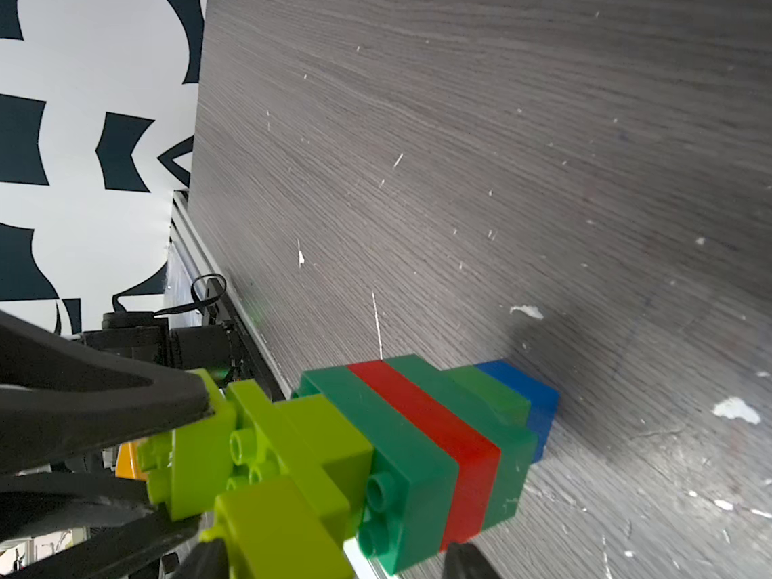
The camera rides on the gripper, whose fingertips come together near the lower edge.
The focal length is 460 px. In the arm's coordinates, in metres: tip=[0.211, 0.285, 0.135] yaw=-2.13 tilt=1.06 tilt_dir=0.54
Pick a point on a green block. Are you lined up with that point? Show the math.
Green block: pixel (427, 449)
Spot straight below the gripper: (349, 564)
Error right in the picture ~ -0.025 m (as if seen from straight overhead; perspective puts the point's pixel right of the landing spot)
Error up in the picture ~ 0.007 m
Picture right, in the arm's axes = (cos(yaw), sin(yaw)) = (cos(-2.13), sin(-2.13)) = (-0.531, -0.848)
Picture up, in the arm's axes = (-sin(yaw), cos(yaw)) = (0.848, -0.531)
Move = error right * picture right + error up * picture up = -0.025 * (-0.531, -0.848) + 0.007 * (0.848, -0.531) = (0.019, 0.017) m
New position = tip + move = (0.211, 0.285) + (0.019, 0.017) = (0.230, 0.302) m
Length of the move = sqrt(0.019**2 + 0.017**2) = 0.025 m
Lined up (within 0.02 m)? 0.025 >= 0.02, so no
